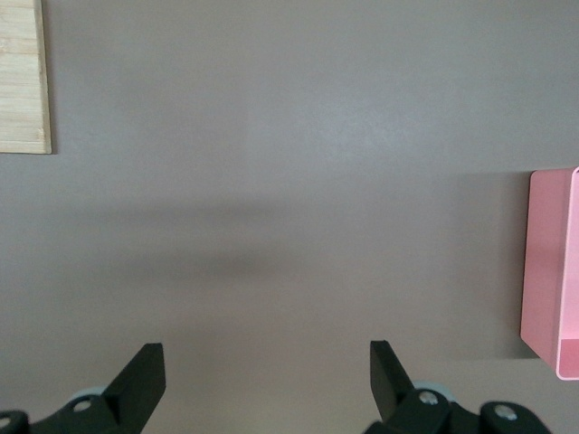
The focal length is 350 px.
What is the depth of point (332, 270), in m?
0.61
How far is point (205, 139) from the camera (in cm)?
57.6
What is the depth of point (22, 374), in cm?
65.1
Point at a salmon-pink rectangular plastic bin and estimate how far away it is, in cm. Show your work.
Location: (549, 323)
Endpoints: (550, 170), (550, 365)
Size in the image = 365 - 170 = 195 px
Physical size ≈ 30.5 cm
Depth = focal length * physical size / size in the image = 350 * 30.5 / 195 = 54.7 cm
